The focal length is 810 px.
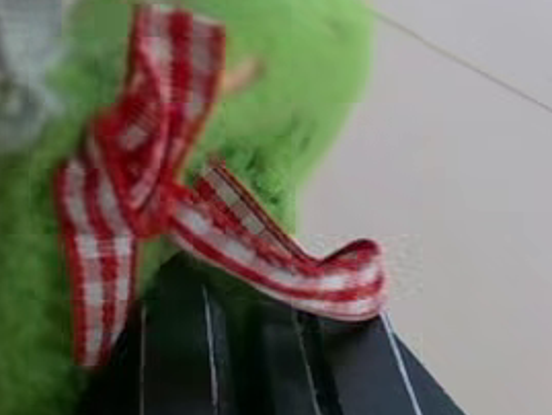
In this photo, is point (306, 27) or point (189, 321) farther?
point (306, 27)

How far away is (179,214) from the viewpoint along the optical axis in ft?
0.272

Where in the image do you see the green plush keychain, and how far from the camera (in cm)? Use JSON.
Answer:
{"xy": [40, 325], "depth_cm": 7.8}

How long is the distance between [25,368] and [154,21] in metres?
0.038

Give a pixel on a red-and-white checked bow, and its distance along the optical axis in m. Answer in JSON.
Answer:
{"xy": [161, 171], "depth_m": 0.082}

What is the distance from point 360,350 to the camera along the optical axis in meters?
0.074

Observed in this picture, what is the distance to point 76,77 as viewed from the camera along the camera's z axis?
8.7 centimetres

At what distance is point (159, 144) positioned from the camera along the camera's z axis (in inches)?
3.23

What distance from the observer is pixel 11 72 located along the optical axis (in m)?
0.085

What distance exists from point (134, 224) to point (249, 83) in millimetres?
24

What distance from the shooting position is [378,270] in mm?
81

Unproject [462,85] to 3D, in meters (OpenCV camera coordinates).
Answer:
(0.058, -0.039, 0.269)

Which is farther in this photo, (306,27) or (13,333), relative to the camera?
(306,27)

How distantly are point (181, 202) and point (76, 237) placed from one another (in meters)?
0.012

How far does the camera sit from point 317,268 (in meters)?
0.081

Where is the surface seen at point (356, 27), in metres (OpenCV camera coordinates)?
(0.010, -0.024, 0.109)

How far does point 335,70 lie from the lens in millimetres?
103

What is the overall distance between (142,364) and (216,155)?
0.029 m
